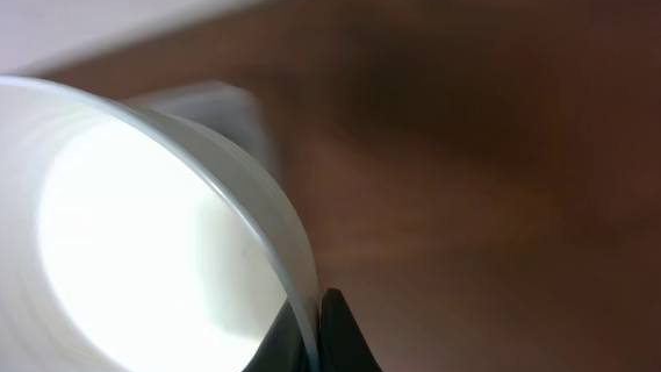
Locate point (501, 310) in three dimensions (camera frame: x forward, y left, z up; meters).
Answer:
(0.333, -0.147, -0.108)

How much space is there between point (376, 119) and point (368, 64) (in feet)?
0.214

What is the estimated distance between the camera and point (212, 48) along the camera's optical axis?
1.511 feet

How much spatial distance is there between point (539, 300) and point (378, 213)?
0.156 metres

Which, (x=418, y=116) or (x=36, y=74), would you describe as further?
(x=36, y=74)

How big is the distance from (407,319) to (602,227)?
185 millimetres

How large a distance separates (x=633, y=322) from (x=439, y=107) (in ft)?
0.793

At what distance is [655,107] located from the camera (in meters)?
0.346

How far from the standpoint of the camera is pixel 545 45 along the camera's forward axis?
1.242ft

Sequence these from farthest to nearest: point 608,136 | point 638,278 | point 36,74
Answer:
1. point 36,74
2. point 608,136
3. point 638,278

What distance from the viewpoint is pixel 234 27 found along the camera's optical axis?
461 millimetres

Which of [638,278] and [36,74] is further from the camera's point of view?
[36,74]

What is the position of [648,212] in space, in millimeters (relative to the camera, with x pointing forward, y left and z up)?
(329, -267, -22)

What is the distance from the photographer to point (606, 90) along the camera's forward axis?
0.358m

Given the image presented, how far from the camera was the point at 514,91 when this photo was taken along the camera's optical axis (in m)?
0.374

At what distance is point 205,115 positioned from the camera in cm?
34.4

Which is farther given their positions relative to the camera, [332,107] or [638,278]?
[332,107]

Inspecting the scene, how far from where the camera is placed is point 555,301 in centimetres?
32.7

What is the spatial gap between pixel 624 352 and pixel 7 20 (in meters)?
0.755

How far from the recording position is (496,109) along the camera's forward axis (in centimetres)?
37.4

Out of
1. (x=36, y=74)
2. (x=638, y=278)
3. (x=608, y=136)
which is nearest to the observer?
(x=638, y=278)

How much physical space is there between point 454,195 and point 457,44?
0.161 metres

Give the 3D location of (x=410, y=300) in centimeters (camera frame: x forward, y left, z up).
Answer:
(35.0, -7.3, -10.5)
